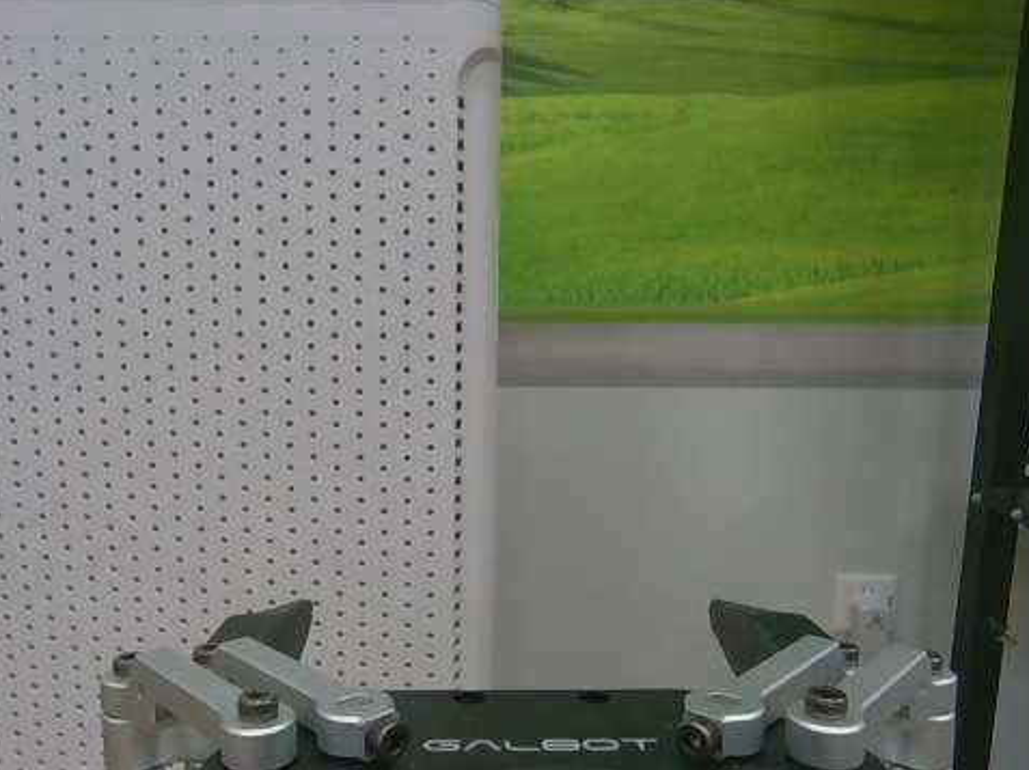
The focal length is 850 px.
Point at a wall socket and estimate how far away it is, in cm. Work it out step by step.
Pixel: (866, 594)
Endpoints: (834, 610), (894, 615)
Size in the image = √((894 - 834)² + (615 - 610)²) = 60 px
Actual size ≈ 7.7 cm
Distance from the camera = focal length × actual size / size in the image = 850 × 7.7 / 60 = 109.1 cm
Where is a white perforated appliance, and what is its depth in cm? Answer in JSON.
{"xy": [136, 210], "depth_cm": 58.5}
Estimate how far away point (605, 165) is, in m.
1.075
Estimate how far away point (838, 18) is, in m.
1.036
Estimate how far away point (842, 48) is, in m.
1.042
